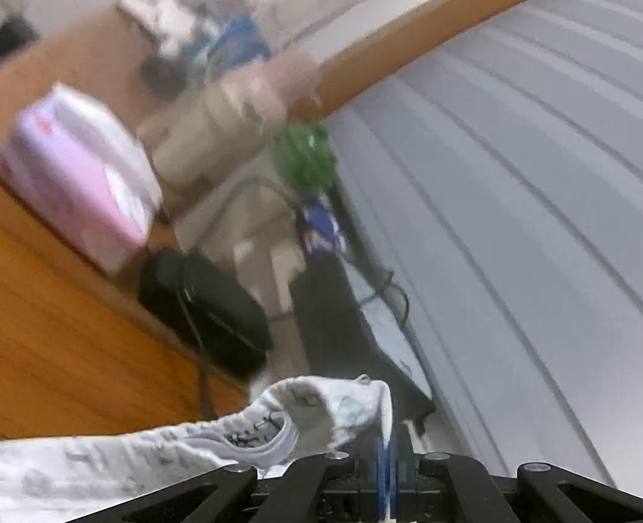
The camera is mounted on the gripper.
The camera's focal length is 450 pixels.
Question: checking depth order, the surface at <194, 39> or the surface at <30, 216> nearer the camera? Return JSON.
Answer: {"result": "surface at <30, 216>"}

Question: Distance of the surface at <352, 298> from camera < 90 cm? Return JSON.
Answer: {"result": true}

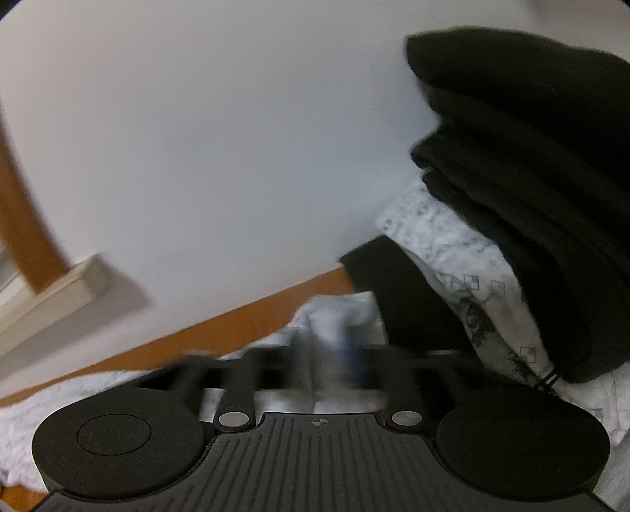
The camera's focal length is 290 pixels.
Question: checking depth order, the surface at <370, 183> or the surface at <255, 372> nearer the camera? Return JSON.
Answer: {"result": "surface at <255, 372>"}

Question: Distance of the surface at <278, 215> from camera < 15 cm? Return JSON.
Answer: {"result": false}

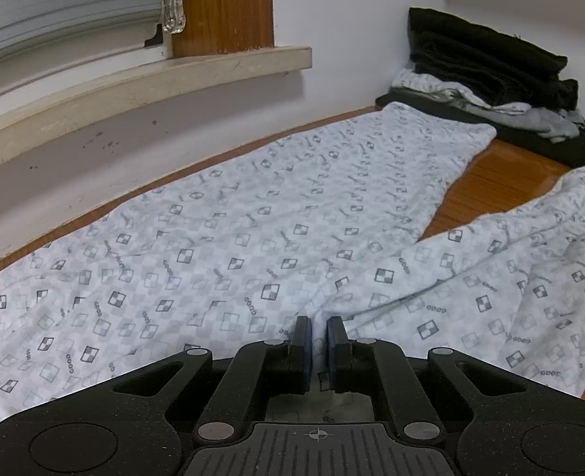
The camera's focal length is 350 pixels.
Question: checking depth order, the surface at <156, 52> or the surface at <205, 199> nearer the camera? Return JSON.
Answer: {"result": "surface at <205, 199>"}

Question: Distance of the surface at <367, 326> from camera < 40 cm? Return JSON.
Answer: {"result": true}

